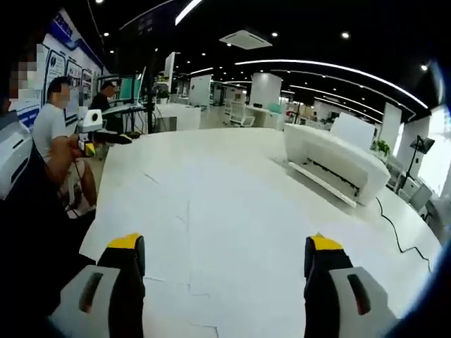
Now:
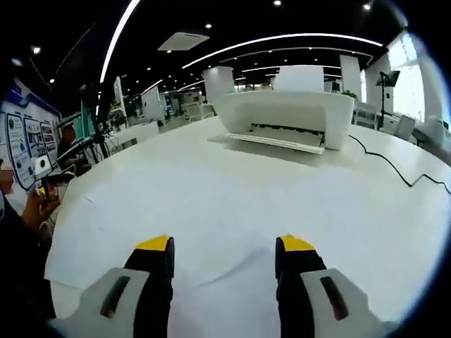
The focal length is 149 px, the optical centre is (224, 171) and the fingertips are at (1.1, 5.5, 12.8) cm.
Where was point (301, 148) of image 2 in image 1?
[341, 197]
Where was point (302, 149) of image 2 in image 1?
[341, 198]
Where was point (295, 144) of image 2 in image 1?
[337, 191]
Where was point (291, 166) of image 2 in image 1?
[332, 209]
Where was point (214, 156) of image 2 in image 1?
[272, 176]
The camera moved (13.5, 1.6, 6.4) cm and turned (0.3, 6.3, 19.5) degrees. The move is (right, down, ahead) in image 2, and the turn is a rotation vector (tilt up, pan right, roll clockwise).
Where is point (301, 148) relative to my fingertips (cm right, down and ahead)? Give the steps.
Match in image 1: (341, 197)
Lens distortion: too large to triangulate
Estimated depth: about 28.1 cm
Right of the camera: about 16.3 cm
Down from the camera: about -4.9 cm
From the fingertips = (right, down, depth) - fingertips = (16.3, -4.9, 28.1) - (1.1, 5.5, 12.8) = (15.2, -10.4, 15.3) cm
Between the fingers? no
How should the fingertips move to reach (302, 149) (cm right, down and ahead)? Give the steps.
Match in image 1: (341, 198)
Lens distortion: too large to triangulate
Estimated depth: about 28.1 cm
Right of the camera: about 16.4 cm
Down from the camera: about -4.6 cm
From the fingertips = (right, down, depth) - fingertips = (16.4, -4.6, 28.1) - (1.1, 5.5, 12.8) = (15.3, -10.1, 15.3) cm
Between the fingers? no
